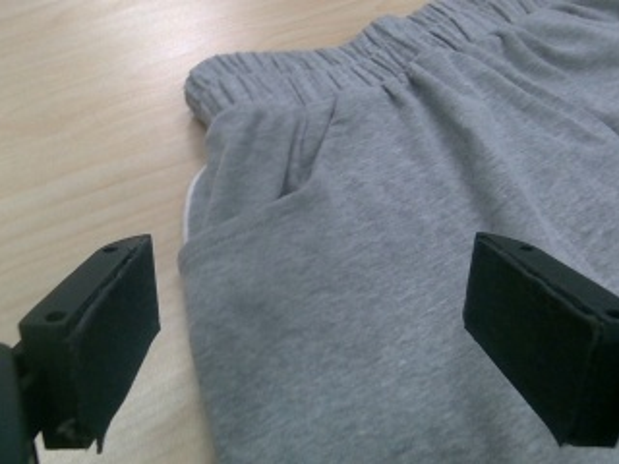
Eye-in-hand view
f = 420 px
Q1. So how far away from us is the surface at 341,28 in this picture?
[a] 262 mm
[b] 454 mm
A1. a

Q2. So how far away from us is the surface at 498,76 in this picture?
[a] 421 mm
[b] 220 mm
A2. b

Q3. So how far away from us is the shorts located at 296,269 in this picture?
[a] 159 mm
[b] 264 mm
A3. a

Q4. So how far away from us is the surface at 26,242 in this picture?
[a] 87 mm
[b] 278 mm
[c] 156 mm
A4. c

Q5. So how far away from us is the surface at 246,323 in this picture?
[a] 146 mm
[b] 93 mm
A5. a

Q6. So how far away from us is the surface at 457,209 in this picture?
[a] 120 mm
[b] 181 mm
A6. b

